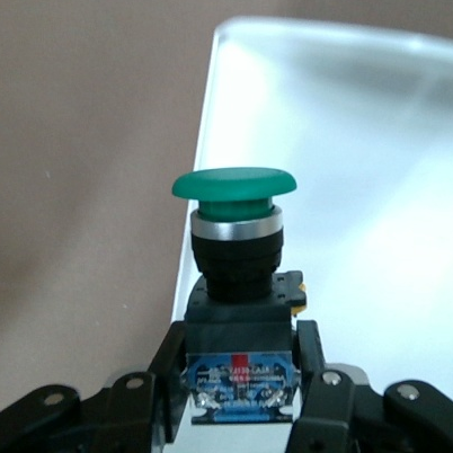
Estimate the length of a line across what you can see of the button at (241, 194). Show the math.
Actual span ~ 3.3 cm
Edges: (174, 194), (282, 194)
Apparent span = 282 - 174 = 108 px
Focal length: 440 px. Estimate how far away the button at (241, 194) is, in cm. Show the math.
Distance from the camera = focal length * actual span / apparent span = 440 * 3.3 / 108 = 13.4 cm
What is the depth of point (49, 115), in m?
0.282
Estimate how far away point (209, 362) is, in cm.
12.9
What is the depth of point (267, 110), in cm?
26.7
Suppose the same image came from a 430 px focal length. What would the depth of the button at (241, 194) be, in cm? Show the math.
Distance from the camera = focal length * actual span / apparent span = 430 * 3.3 / 108 = 13.1 cm
